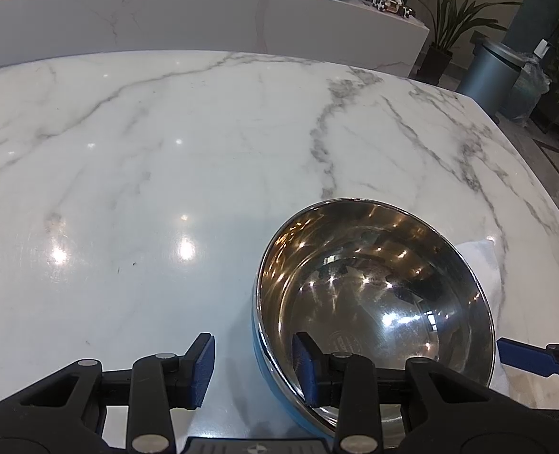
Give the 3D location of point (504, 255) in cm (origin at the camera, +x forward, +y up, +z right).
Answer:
(32.1, -2.5, 24.0)

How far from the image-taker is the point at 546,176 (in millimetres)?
1515

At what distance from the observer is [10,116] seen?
0.278 meters

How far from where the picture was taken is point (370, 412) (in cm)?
6.9

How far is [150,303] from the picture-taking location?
203 millimetres

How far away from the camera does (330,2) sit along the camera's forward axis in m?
1.214

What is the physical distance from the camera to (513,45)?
1.673 meters

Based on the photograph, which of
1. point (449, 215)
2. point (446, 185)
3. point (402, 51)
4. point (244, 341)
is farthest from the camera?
point (402, 51)

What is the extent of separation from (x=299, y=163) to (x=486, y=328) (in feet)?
0.698

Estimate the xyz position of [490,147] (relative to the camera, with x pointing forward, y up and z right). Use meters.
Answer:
(0.473, 0.129, 0.329)

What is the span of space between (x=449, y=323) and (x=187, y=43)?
1.387 metres

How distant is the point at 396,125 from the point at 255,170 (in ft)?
0.711

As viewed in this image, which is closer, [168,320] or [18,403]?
[18,403]

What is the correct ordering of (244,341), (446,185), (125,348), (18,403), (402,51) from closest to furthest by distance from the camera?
(18,403) → (125,348) → (244,341) → (446,185) → (402,51)

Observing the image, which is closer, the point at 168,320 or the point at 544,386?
the point at 168,320

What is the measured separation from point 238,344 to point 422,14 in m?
1.939

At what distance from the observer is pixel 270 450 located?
58 millimetres

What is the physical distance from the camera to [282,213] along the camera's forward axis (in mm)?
275

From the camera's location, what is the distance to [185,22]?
1.160m

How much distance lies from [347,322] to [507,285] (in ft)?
0.732

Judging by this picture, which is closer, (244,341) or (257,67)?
(244,341)

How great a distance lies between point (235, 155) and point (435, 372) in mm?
254

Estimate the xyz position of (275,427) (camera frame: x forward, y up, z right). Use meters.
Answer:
(0.175, -0.111, -0.001)
